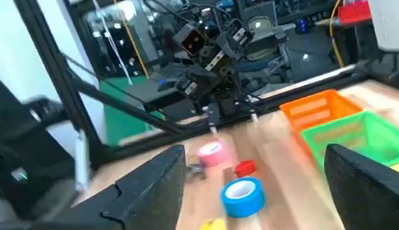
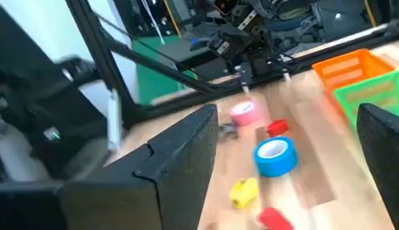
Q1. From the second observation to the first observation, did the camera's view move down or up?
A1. Up.

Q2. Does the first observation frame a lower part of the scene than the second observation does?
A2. No.

